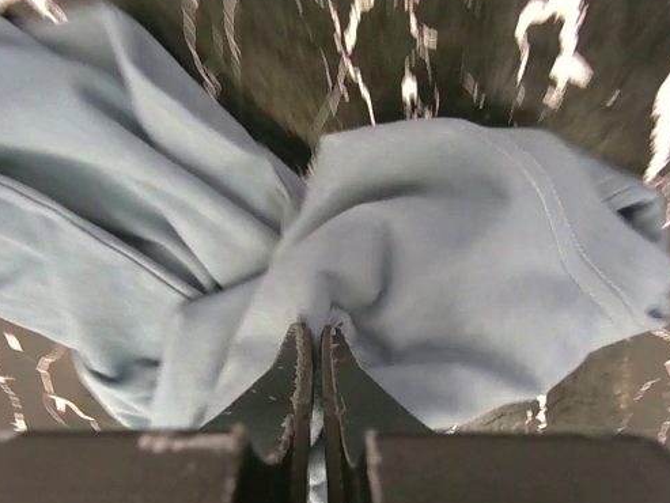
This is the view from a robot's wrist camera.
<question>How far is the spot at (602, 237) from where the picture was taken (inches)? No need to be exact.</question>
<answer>7 inches.</answer>
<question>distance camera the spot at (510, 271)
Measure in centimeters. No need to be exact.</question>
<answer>Depth: 17 centimeters.</answer>
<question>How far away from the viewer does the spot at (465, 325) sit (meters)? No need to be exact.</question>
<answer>I'd say 0.17 meters.</answer>
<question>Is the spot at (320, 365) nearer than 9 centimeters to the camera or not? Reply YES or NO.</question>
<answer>NO</answer>
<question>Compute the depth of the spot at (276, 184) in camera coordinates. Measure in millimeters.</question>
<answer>Its depth is about 204 millimeters.</answer>
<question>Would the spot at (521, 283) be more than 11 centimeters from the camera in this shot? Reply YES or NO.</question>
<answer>YES</answer>
